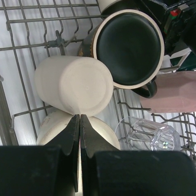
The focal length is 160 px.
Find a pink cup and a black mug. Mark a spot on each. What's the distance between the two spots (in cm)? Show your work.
Pink cup: pixel (179, 98), depth: about 27.6 cm
Black mug: pixel (128, 47), depth: about 20.9 cm
Gap across the image: about 12.9 cm
Depth gap = 27.6 - 20.9 = 6.7 cm
Total distance = sqrt(gap across the image^2 + depth gap^2) = sqrt(12.9^2 + 6.7^2) = 14.5 cm
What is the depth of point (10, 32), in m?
0.262
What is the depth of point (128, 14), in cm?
20.3
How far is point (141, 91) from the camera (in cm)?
29.9
